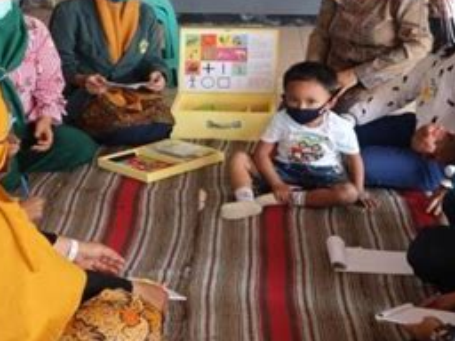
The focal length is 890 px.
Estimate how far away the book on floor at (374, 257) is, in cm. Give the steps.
Opposite edges: (326, 250), (412, 271)
True size ≈ 24.5 cm
Apparent size = √((412 − 326)² + (271 − 250)²) = 89 px
Depth = focal length × true size ÷ apparent size = 890 × 24.5 ÷ 89 = 245.0 cm
